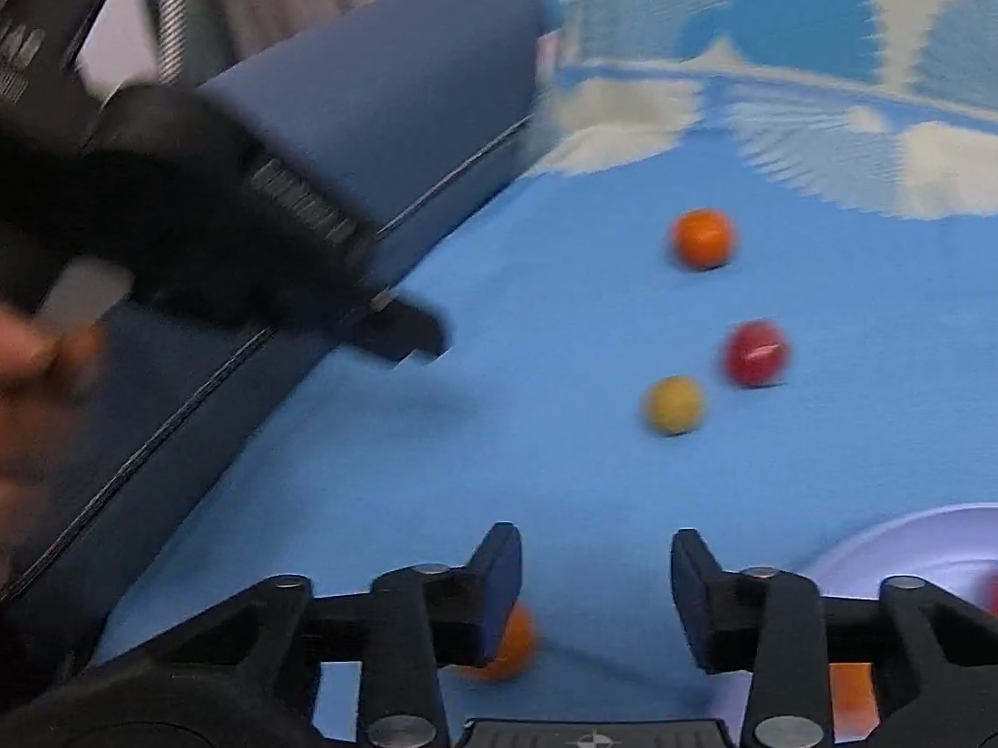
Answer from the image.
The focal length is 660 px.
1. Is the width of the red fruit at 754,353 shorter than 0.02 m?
no
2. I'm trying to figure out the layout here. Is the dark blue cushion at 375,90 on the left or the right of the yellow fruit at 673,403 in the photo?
left
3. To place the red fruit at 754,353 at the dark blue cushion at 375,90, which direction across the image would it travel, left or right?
left
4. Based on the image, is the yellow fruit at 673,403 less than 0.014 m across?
no
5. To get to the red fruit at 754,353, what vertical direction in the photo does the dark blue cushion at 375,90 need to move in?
down
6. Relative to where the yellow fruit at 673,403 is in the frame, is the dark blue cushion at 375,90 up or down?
up
